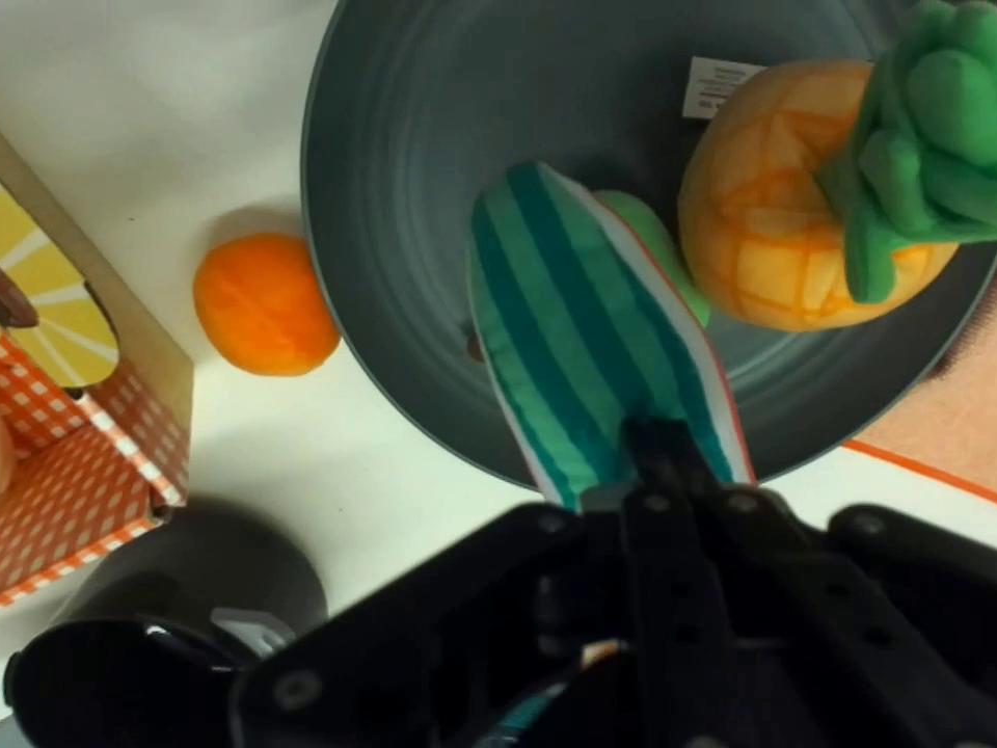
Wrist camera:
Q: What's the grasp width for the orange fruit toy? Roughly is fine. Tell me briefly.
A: Probably around 5 cm.
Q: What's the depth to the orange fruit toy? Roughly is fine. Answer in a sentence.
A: It's roughly 28 cm from the lens.
